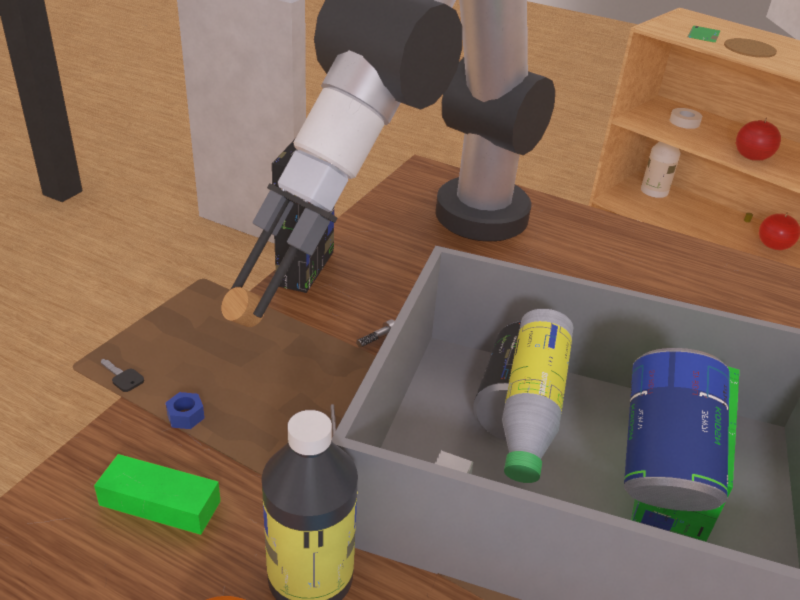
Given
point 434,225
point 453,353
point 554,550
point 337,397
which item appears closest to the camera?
point 554,550

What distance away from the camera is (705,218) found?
68.63 inches

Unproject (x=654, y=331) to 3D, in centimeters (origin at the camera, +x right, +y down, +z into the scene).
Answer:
(25.9, 3.2, 80.0)

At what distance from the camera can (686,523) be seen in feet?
2.189

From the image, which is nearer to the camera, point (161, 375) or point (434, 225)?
point (161, 375)

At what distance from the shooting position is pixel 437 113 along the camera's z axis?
3539mm

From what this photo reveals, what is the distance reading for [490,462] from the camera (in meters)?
0.752

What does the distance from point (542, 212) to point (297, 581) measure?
0.707 meters

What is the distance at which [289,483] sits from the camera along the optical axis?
54.6 centimetres

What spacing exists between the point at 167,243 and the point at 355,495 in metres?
2.150

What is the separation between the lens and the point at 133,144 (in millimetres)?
3109

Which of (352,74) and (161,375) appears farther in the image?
(161,375)

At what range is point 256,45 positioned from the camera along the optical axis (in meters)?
2.224

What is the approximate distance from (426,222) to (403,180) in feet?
0.403

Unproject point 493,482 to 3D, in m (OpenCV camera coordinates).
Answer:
(0.069, 0.135, 0.582)

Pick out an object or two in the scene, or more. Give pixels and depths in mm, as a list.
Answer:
- can [678,430]: 581 mm
- key [124,377]: 809 mm

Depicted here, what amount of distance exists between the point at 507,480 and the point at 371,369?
0.178 meters

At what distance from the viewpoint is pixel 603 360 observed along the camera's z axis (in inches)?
33.06
